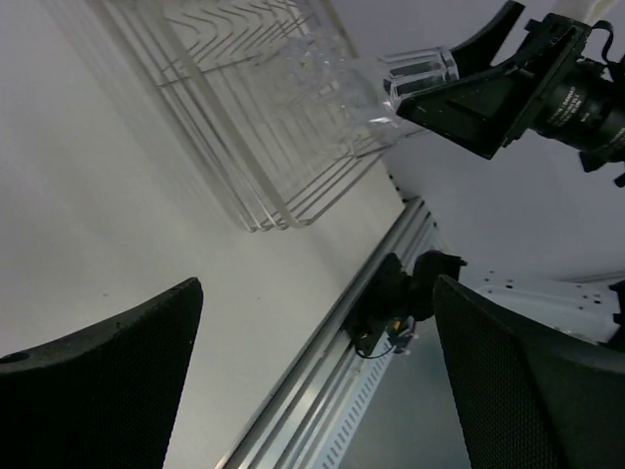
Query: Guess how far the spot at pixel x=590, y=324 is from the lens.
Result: approximately 47.1cm
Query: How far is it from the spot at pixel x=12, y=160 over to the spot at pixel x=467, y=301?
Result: approximately 38.8cm
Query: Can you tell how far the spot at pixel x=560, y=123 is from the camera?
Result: approximately 30.0cm
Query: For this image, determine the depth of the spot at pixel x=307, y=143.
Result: approximately 62.6cm
